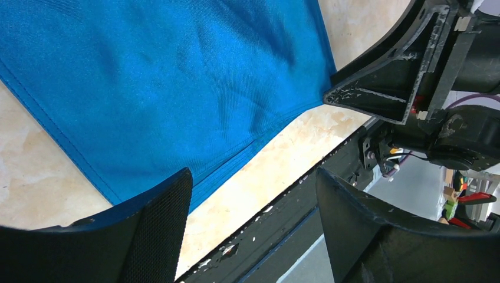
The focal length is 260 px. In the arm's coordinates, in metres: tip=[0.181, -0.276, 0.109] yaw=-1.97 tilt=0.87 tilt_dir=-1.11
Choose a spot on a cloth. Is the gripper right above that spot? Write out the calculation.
Cloth: at (162, 85)
Spot straight below the gripper: (187, 141)
Offset right in the picture: about -0.018 m
Offset up in the picture: about 0.049 m
Picture right, in the arm's axes = (cos(yaw), sin(yaw)) = (cos(-1.97), sin(-1.97)) = (-0.389, -0.921)
Picture up, in the arm's axes = (-sin(yaw), cos(yaw)) = (0.921, -0.389)
Move = offset right * picture right + offset up * picture up = -0.018 * (-0.389, -0.921) + 0.049 * (0.921, -0.389) = (0.052, -0.002) m
Goal = tip + move = (0.181, -0.276) + (0.052, -0.002) = (0.233, -0.278) m
Distance to move = sqrt(0.052^2 + (-0.002)^2) = 0.052 m
Lined up (within 0.02 m)? 0.052 >= 0.02, so no
